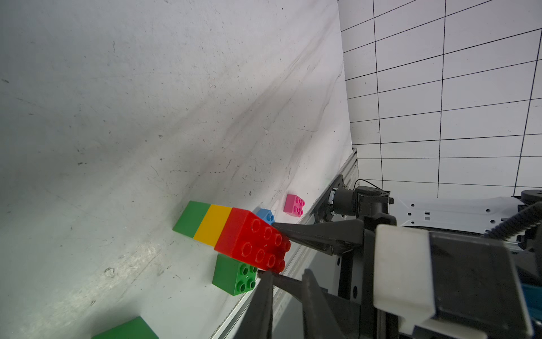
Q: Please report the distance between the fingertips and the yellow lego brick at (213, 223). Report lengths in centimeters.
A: 8.2 cm
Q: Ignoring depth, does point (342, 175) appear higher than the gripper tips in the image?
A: yes
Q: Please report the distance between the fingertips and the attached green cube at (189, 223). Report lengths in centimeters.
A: 11.8 cm
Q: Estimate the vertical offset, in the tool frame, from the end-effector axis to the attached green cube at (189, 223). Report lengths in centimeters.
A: down 3.3 cm
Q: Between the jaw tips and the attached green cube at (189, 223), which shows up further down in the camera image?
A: the jaw tips
